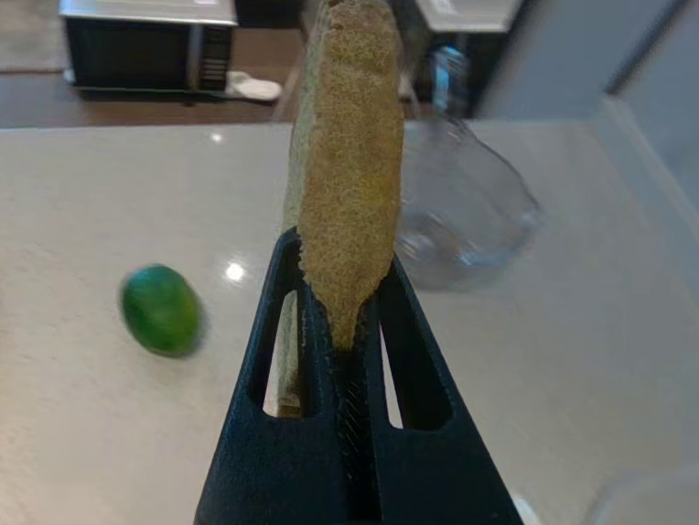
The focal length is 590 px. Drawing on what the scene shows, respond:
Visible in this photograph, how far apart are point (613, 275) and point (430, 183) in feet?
0.77

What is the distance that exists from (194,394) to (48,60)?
1783 millimetres

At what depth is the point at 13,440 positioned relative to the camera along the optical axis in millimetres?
432

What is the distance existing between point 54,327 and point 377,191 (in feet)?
1.57

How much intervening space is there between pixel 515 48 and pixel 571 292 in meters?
0.56

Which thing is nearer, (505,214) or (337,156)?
(337,156)

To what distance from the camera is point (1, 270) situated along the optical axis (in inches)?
19.98

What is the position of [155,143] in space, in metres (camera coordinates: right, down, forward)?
(-0.216, -0.133, 0.637)

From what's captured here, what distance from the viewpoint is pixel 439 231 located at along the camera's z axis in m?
0.64

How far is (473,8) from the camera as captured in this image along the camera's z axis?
85.67 inches

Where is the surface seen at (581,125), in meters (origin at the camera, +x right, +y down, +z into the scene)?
(0.308, -0.185, 0.838)

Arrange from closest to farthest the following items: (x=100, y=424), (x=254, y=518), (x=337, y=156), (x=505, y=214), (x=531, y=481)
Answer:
(x=254, y=518) < (x=337, y=156) < (x=100, y=424) < (x=531, y=481) < (x=505, y=214)

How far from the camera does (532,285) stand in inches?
25.85

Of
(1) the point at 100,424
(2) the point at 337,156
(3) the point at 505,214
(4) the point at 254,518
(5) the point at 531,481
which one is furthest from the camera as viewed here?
(3) the point at 505,214

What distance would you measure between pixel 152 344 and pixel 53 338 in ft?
0.32

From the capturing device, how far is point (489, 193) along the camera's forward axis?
2.081ft

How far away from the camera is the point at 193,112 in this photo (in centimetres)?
188.9

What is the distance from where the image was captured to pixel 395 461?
78 millimetres

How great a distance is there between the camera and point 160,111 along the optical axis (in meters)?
1.87

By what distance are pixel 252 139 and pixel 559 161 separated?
1.280 ft

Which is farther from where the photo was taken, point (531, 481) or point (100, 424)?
point (531, 481)

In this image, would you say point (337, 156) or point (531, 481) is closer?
point (337, 156)

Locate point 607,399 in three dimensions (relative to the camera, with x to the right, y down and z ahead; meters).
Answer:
(0.247, 0.132, 0.599)
